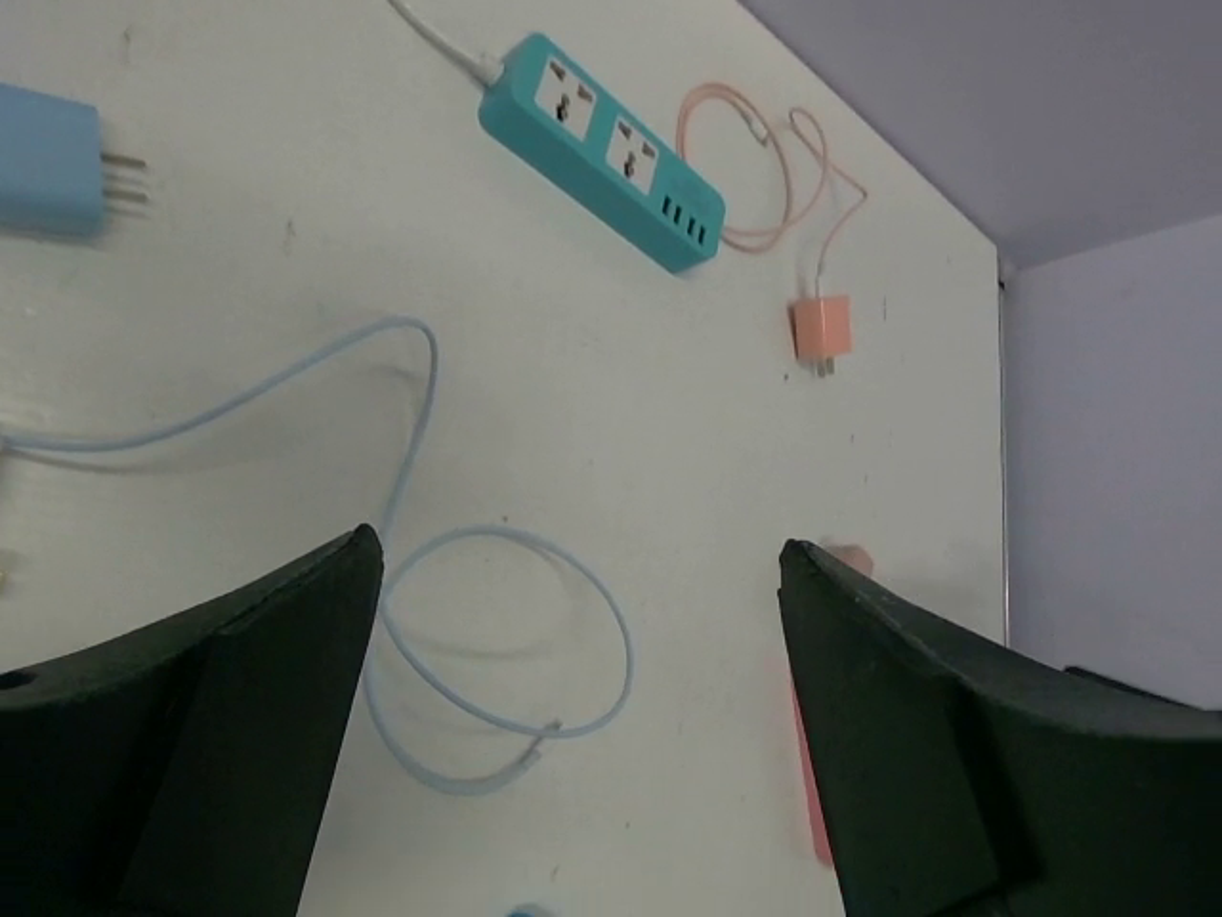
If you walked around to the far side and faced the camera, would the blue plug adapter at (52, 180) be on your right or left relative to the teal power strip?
Right.
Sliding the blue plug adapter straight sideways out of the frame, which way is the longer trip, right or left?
Right.
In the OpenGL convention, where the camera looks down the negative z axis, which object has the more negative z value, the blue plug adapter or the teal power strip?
The teal power strip.
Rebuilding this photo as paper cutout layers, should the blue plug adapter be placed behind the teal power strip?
No.
